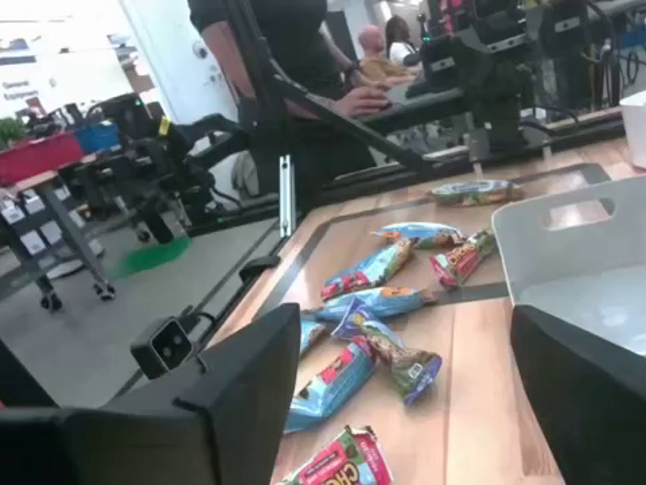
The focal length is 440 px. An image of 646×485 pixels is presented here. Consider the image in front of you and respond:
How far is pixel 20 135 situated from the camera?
3053mm

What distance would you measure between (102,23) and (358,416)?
462.5cm

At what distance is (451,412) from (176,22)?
155.87 inches

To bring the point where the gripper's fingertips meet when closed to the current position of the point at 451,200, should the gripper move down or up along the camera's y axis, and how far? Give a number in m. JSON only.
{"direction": "up", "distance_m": 0.079}

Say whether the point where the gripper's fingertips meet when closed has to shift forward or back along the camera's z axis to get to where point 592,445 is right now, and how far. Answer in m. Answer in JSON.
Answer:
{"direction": "back", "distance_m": 0.037}

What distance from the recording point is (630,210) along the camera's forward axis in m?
0.328

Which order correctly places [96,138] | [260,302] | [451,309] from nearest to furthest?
1. [451,309]
2. [260,302]
3. [96,138]

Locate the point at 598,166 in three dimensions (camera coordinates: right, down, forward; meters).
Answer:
(0.368, -0.102, 0.550)

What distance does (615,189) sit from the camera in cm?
32.5

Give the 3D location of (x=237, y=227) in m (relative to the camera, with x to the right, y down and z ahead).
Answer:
(-0.167, -0.031, 0.891)

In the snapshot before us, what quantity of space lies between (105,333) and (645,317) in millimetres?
2848

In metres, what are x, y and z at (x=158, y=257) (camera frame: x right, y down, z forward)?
(-1.322, 0.126, 3.686)

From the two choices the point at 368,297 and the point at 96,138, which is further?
the point at 96,138

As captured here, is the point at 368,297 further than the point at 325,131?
No

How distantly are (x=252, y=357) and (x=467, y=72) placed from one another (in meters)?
0.518

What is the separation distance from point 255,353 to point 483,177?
651 mm

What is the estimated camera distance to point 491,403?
0.921ft

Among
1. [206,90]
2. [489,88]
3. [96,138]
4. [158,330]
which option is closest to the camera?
[158,330]

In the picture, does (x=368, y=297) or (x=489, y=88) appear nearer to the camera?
(x=368, y=297)

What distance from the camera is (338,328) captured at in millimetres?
401

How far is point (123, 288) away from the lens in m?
3.305

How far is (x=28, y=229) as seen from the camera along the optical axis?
346.4 cm

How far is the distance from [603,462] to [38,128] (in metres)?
3.805

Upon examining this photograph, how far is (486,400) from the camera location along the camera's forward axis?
28.4 cm

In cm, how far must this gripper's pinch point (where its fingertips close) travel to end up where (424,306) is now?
31.5

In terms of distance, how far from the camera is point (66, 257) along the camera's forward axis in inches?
141.51

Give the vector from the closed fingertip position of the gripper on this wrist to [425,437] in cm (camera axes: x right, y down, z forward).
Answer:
(4.6, 10.7, 17.0)
